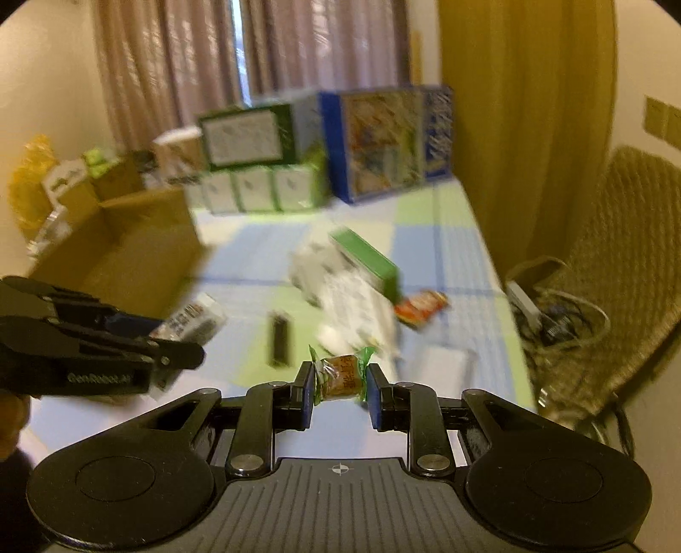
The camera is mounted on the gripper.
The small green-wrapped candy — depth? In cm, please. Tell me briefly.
The distance from the camera to the small green-wrapped candy is 13.2 cm.

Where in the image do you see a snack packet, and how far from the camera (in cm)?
194,321, 20.7 cm

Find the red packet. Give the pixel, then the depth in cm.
422,309, 37.4 cm

